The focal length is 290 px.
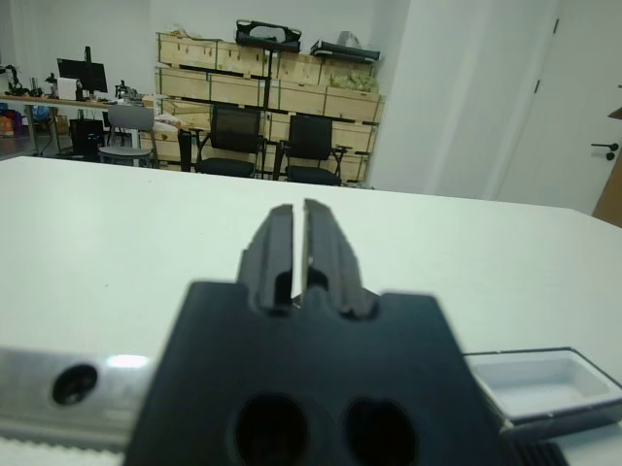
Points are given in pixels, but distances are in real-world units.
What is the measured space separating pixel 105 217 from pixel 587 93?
2.893 metres

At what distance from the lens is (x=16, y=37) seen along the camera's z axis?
3097mm

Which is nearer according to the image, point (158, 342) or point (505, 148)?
point (158, 342)

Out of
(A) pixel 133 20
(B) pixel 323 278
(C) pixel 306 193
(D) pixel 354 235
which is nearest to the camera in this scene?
(B) pixel 323 278

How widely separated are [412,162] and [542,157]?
981 mm

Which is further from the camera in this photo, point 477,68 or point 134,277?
point 477,68

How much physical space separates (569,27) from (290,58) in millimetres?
2211

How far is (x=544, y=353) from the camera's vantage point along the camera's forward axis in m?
0.216

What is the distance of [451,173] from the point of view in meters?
2.696

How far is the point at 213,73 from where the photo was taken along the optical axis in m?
2.715

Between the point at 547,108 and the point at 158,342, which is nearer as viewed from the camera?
the point at 158,342

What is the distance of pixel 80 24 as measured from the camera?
309.9 cm

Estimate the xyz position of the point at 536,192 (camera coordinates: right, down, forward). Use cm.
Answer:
(191.2, -33.0, 223.7)

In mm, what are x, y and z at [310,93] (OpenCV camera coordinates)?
(162, -1375, 2794)

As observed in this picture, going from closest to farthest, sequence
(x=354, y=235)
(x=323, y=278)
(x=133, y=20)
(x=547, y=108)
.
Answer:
(x=323, y=278), (x=354, y=235), (x=547, y=108), (x=133, y=20)

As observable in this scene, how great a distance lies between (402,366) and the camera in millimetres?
49

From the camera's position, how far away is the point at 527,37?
2237 millimetres

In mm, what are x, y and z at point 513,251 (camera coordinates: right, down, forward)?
(349, 28, 454)

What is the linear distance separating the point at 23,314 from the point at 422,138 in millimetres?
3021

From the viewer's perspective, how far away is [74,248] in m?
0.292

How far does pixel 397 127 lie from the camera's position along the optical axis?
8.760ft

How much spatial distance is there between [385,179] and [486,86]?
43.10 inches

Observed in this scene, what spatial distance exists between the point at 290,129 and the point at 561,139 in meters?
2.138
